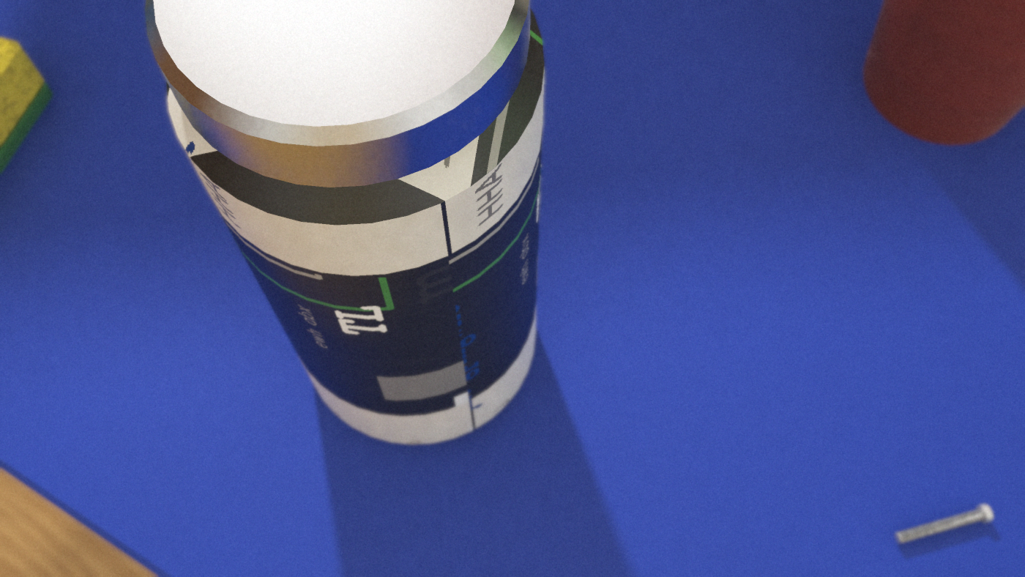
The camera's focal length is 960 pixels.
(1) is the bolt @ <947, 523> more distant from the lens than point <937, 118>
Solution: No
(2) Distance of point <862, 56> from the lens in m?
Solution: 0.322 meters
(3) Please report the distance between the lens and point <25, 69>. I need it in m.
Solution: 0.300 meters
(4) Find the depth of point <449, 224>. I need it in m.
Solution: 0.161 meters
